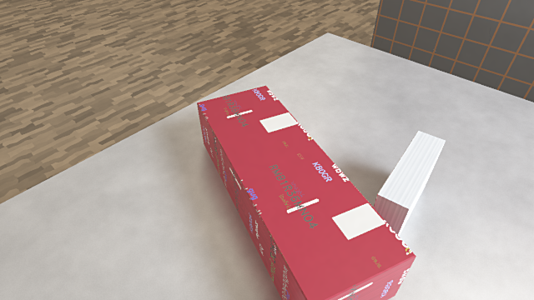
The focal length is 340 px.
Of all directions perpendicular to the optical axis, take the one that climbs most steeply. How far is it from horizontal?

48 degrees

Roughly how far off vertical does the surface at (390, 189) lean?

90 degrees

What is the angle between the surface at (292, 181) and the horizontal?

0 degrees

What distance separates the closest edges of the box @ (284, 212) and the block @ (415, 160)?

8 mm

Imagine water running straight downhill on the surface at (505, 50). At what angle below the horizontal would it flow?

90 degrees

